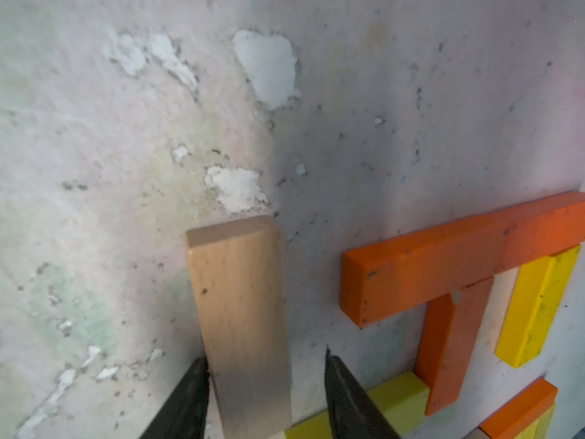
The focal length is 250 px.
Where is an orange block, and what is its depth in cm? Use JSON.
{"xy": [456, 311], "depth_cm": 13.2}
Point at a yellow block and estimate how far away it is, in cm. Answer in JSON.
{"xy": [543, 275], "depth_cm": 15.8}
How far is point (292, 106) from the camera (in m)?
0.08
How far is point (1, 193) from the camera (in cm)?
6.3
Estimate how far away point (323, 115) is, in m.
0.09
